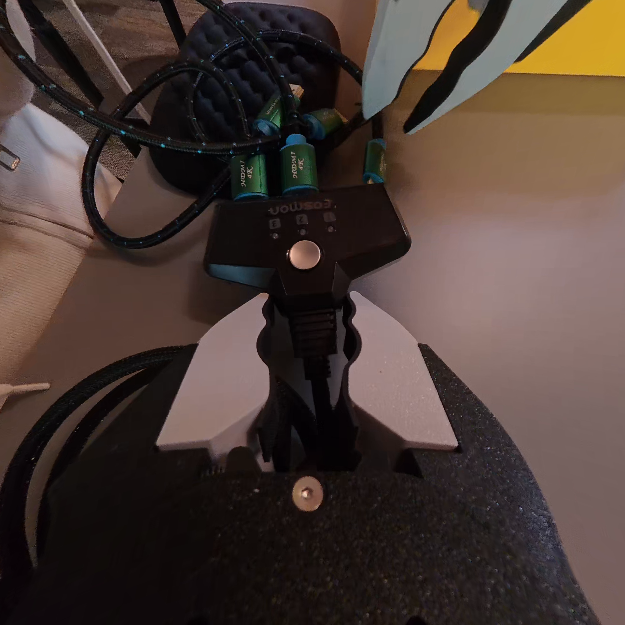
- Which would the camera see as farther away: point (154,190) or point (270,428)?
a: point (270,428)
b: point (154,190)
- b
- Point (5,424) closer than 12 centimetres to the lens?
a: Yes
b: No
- b
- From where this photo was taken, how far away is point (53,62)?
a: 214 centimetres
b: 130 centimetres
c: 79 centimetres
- b
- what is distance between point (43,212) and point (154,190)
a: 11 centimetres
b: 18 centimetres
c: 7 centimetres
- c
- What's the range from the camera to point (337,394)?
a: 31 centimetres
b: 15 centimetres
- b
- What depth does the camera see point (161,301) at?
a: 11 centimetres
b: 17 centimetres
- b
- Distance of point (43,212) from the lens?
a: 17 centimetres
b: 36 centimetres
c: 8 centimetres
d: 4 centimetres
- a
